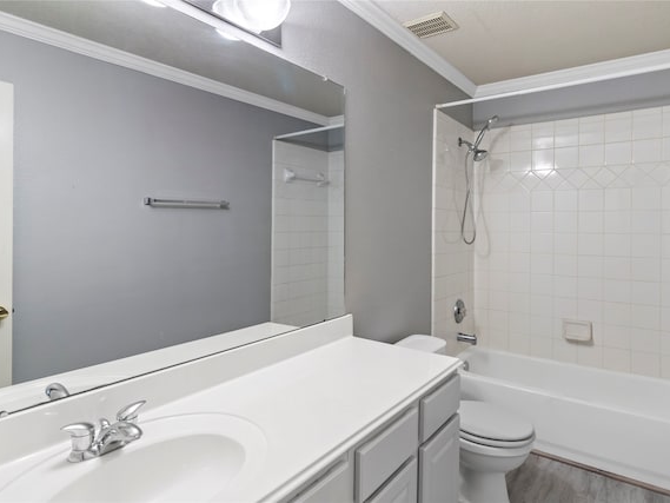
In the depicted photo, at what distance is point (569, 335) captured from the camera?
2.77 metres

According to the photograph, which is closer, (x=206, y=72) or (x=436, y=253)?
(x=206, y=72)

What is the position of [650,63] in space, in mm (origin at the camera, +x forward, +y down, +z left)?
(2448, -1138, -1904)

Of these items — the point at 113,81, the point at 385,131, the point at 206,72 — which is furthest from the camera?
the point at 385,131

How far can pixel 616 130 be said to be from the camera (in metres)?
2.61

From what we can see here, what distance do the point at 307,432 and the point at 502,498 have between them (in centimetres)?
142

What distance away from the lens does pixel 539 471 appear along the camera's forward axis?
2.20 meters

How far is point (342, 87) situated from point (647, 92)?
207 cm

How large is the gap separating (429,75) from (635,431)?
2.23m

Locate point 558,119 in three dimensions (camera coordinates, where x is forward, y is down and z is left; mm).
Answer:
(2790, -909, -1540)

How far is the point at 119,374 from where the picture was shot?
1058mm

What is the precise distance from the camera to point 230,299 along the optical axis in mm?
1373

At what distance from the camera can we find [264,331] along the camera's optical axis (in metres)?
1.48

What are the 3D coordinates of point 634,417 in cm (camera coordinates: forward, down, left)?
(204, 83, -150)

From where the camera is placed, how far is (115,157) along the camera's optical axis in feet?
3.44

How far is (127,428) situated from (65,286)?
0.37m

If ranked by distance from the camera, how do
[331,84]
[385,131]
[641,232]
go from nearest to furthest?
[331,84]
[385,131]
[641,232]

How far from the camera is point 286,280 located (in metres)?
1.61

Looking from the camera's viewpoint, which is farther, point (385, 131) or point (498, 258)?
point (498, 258)

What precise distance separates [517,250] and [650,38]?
1.43m

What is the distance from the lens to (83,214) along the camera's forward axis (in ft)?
3.25

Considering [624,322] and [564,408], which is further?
[624,322]

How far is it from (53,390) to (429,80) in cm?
239
